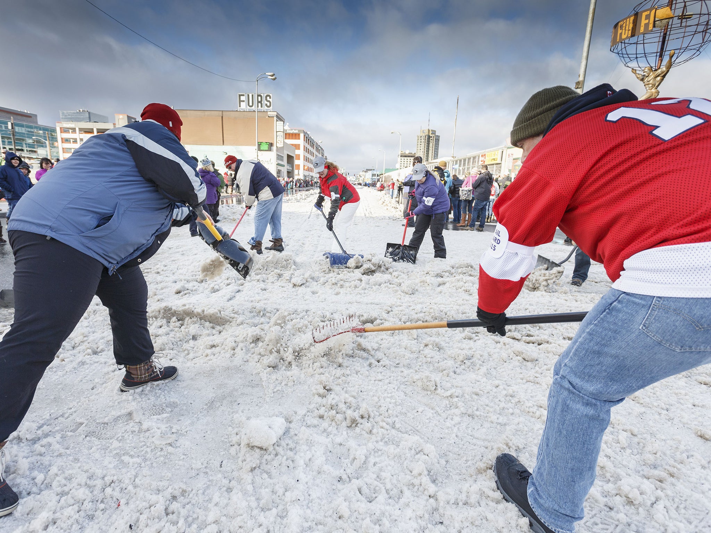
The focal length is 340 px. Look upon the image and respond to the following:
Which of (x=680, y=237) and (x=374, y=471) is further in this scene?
(x=374, y=471)

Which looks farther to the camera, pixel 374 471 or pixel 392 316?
pixel 392 316

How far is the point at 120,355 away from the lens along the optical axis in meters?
2.01

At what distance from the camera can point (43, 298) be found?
1.34 m

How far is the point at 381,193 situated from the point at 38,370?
118 feet

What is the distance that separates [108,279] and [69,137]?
318 ft

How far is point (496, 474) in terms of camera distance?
5.03 ft

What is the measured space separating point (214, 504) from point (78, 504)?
1.74ft

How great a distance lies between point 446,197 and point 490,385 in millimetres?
4012

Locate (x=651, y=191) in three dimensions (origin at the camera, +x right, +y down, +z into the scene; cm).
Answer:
(85, -22, 97)

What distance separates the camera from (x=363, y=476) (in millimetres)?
1536

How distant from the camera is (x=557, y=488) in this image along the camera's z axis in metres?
1.20

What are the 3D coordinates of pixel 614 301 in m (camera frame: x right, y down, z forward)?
(0.79, 0.11, 1.03)

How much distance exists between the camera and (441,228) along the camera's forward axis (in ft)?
19.0

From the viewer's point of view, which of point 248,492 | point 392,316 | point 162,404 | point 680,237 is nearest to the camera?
point 680,237

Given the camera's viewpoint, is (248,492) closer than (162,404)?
Yes

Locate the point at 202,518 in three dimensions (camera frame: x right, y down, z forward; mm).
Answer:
(-600, 987, 1320)

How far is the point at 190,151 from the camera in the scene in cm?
4725

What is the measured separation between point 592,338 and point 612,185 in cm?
48

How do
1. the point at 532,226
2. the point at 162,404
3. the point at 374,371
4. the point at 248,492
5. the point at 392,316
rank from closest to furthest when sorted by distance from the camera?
the point at 532,226
the point at 248,492
the point at 162,404
the point at 374,371
the point at 392,316

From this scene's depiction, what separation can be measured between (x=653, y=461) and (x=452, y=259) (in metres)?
4.28

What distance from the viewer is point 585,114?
1.14 metres

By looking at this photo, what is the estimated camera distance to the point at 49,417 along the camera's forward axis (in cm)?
181
